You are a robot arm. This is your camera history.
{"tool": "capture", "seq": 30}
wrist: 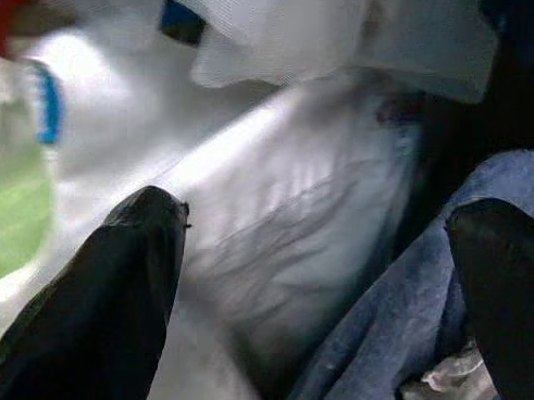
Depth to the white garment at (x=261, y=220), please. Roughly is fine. Somewhere near 19 centimeters.
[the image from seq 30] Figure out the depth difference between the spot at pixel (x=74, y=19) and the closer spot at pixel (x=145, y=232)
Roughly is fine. About 10 centimeters.
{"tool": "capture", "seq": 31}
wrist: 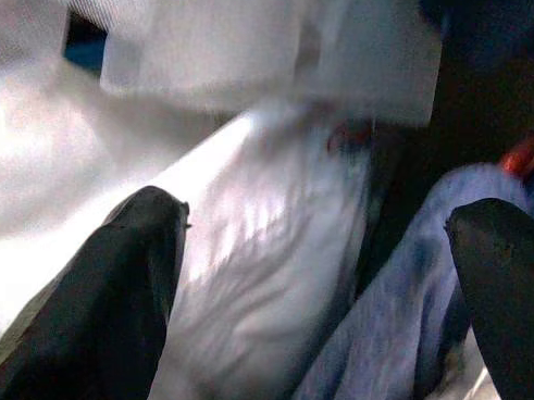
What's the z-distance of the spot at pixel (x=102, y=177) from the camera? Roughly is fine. Somewhere near 20 centimeters.
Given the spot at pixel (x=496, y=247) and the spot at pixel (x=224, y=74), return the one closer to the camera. The spot at pixel (x=496, y=247) is closer.
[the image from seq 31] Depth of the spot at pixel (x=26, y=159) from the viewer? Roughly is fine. Close to 18 centimeters.
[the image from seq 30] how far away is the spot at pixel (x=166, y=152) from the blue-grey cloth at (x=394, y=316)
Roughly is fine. Roughly 13 centimeters in a straight line.
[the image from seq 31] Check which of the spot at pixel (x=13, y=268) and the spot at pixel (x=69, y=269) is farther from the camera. The more distant is the spot at pixel (x=13, y=268).
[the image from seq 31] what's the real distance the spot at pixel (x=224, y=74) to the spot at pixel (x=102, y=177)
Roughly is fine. About 8 centimeters apart.
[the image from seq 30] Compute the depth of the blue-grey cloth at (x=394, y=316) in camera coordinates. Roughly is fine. About 14 centimeters.
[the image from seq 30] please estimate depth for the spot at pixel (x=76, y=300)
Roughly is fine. About 6 centimeters.
